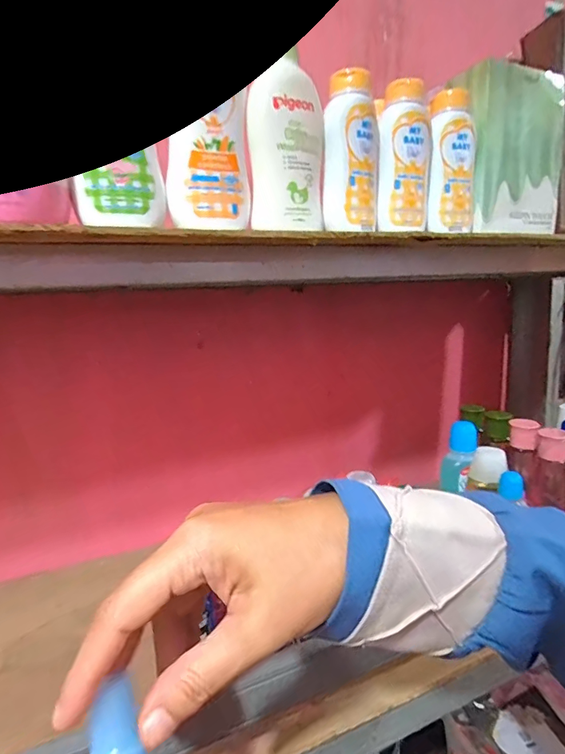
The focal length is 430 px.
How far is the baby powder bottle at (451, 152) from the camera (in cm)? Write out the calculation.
Edge pixels: (452, 88), (451, 233)
Physical size ≈ 12.9 cm
Apparent size = sqrt((452 - 451)^2 + (233 - 88)^2) = 145 px
Distance from the camera = focal length * physical size / apparent size = 430 * 12.9 / 145 = 38.3 cm
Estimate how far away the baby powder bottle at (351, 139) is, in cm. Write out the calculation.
Edge pixels: (352, 67), (350, 232)
Physical size ≈ 13.5 cm
Apparent size = sqrt((352 - 350)^2 + (232 - 67)^2) = 165 px
Distance from the camera = focal length * physical size / apparent size = 430 * 13.5 / 165 = 35.2 cm
